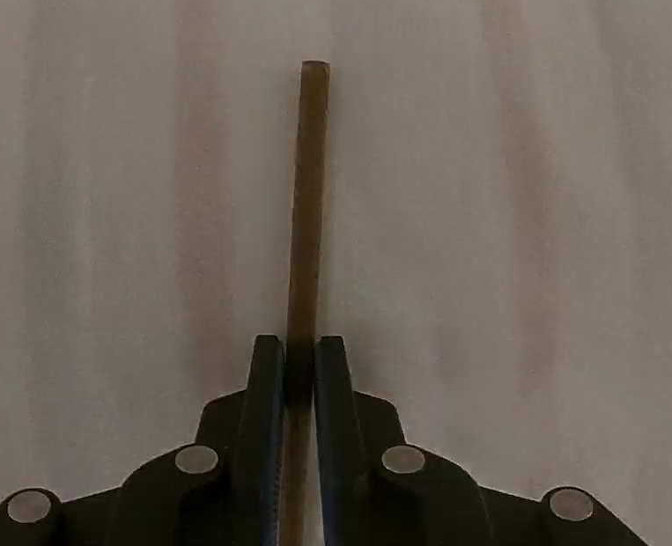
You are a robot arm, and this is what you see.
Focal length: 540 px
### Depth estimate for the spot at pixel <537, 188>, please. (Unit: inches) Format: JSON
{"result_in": 4.2}

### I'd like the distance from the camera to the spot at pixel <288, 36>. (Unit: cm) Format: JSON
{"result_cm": 10.3}

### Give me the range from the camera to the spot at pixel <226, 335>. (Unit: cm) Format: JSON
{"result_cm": 10.7}

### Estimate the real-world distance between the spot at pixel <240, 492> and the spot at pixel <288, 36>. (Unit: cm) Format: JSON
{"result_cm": 8.6}

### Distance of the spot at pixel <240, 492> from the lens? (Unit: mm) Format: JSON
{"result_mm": 75}

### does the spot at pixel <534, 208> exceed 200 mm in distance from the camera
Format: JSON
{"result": false}

